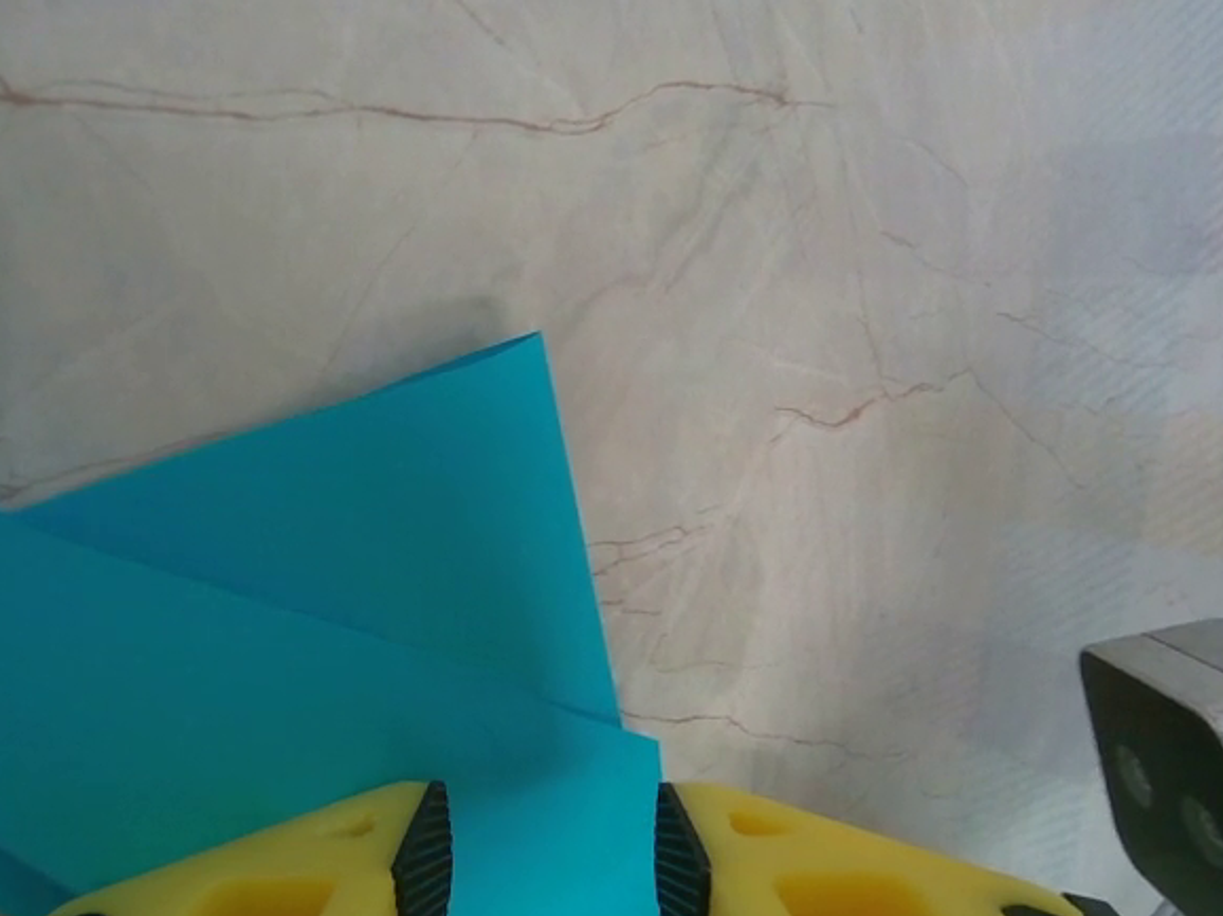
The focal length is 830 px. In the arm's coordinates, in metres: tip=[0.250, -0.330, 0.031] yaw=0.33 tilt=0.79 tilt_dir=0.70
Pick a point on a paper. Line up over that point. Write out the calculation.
Paper: pixel (117, 718)
Going straight down, the gripper lands at: (498, 793)
Gap right in the image: about -0.039 m
Gap up in the image: about 0.022 m
Image right, in the arm's axes = (cos(yaw), sin(yaw)) = (cos(0.33), sin(0.33)) = (0.946, 0.324)
Image up, in the arm's axes = (-sin(yaw), cos(yaw)) = (-0.324, 0.946)
Move = gap right * image right + gap up * image up = -0.039 * (0.946, 0.324) + 0.022 * (-0.324, 0.946) = (-0.044, 0.008) m
Goal = tip + move = (0.250, -0.330) + (-0.044, 0.008) = (0.206, -0.322) m
Length of the move = sqrt((-0.044)^2 + 0.008^2) = 0.045 m
Lined up to begin with (within 0.02 m)? 0.045 >= 0.02, so no
